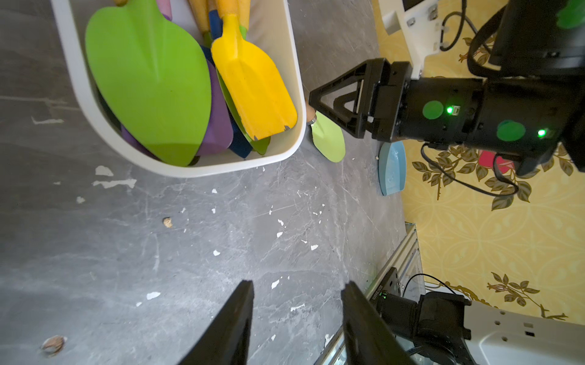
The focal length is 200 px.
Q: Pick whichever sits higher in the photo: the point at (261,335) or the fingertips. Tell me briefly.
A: The fingertips are higher in the photo.
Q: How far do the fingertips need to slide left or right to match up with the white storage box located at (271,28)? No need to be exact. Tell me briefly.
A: It's 1 inch left.
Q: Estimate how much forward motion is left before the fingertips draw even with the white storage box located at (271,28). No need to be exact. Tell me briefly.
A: The white storage box located at (271,28): 8 inches.
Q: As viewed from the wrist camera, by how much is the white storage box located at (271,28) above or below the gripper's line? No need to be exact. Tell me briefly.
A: Estimate: 5 inches up.
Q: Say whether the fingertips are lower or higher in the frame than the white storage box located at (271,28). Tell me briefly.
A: The fingertips are lower in the frame.
